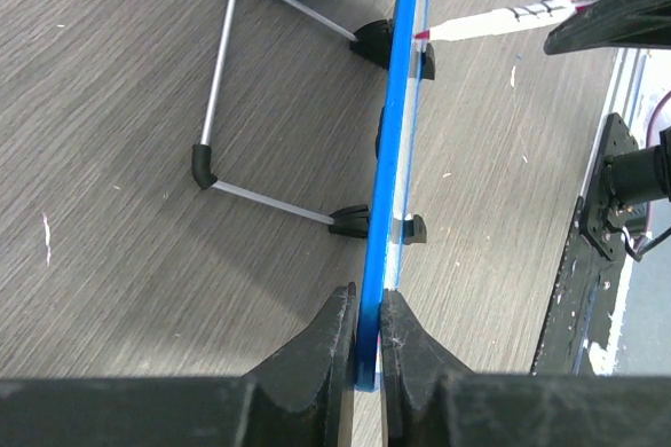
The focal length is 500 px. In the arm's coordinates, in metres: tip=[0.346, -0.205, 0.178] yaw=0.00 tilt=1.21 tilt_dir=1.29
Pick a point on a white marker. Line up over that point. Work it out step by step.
White marker: at (516, 18)
Spot straight below the gripper: (193, 327)
Error right in the picture ~ 0.072 m
Error up in the picture ~ 0.126 m
Picture right, in the arm's axes = (cos(yaw), sin(yaw)) = (cos(0.00), sin(0.00)) = (1.000, 0.000)
Picture up, in the arm's axes = (-sin(yaw), cos(yaw)) = (0.000, 1.000)
Move = error right * picture right + error up * picture up = 0.072 * (1.000, 0.000) + 0.126 * (0.000, 1.000) = (0.072, 0.126) m
New position = tip + move = (0.346, -0.205) + (0.072, 0.126) = (0.418, -0.079) m
Distance to move = sqrt(0.072**2 + 0.126**2) = 0.145 m
Already lined up (within 0.02 m)? 0.145 >= 0.02, so no
